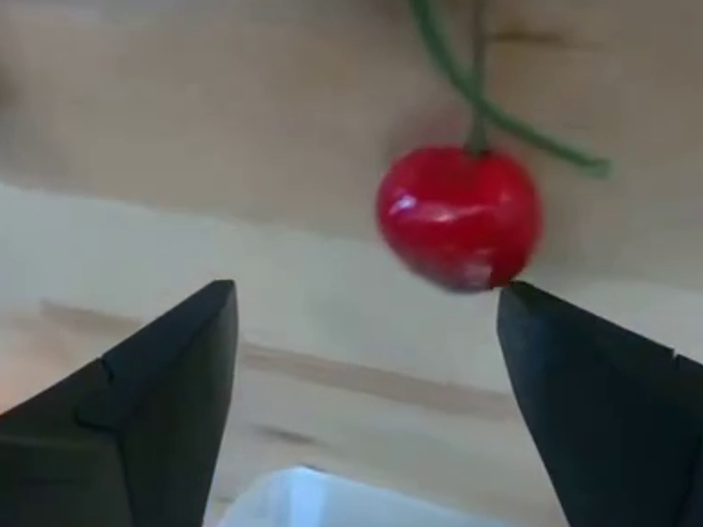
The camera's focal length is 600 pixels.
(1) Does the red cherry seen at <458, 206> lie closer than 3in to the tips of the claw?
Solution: Yes
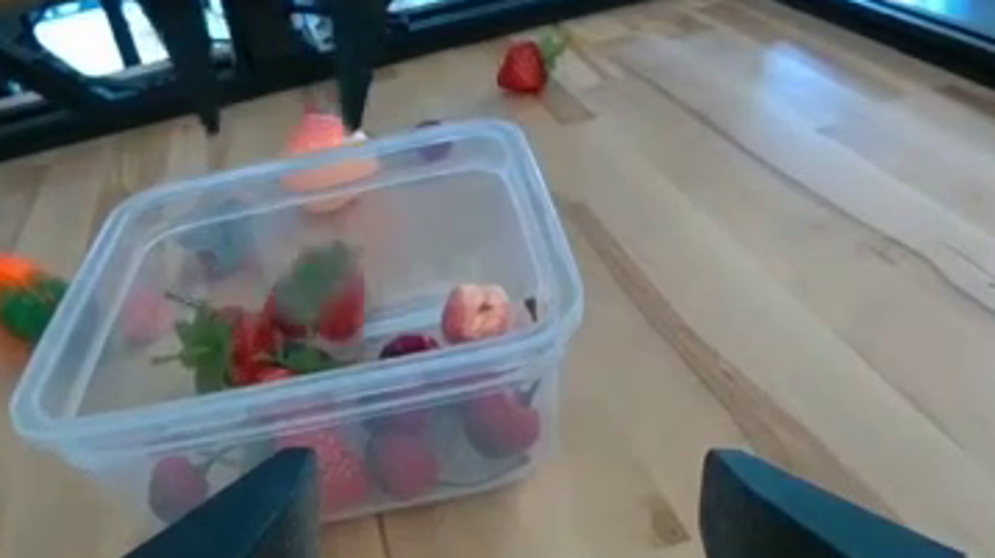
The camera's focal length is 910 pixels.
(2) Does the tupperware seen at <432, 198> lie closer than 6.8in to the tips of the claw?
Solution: No
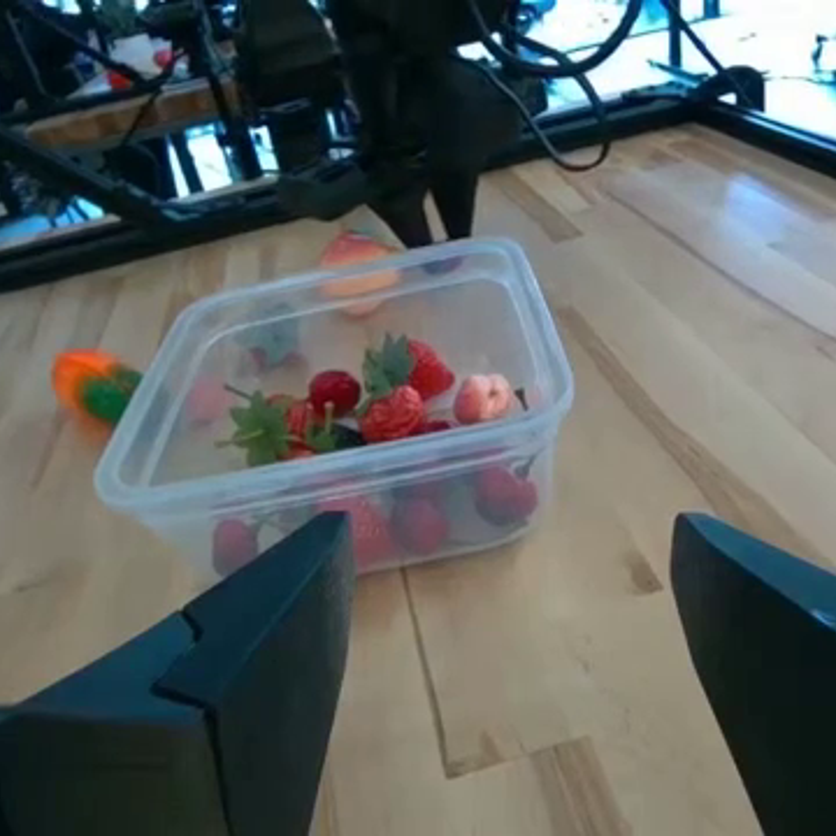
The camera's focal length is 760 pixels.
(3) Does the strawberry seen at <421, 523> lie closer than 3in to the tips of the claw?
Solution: No
